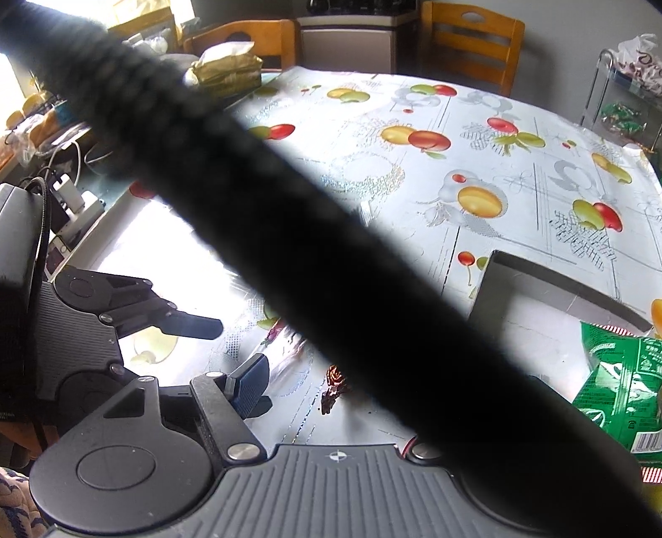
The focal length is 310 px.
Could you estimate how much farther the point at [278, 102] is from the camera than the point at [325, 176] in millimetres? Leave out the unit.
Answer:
164
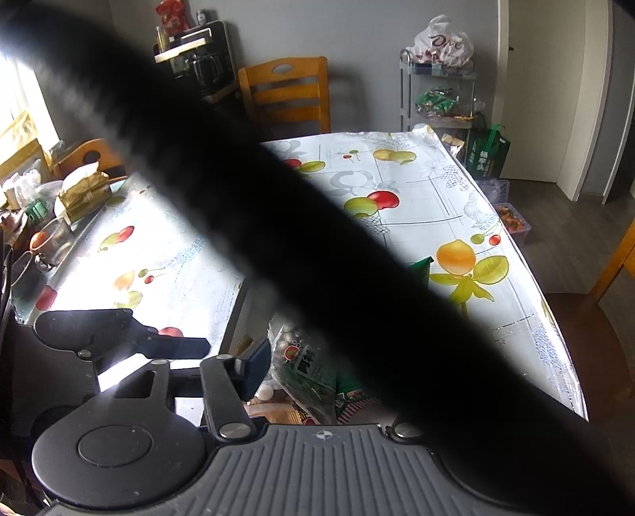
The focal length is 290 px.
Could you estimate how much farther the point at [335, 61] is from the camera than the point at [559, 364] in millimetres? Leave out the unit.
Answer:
979
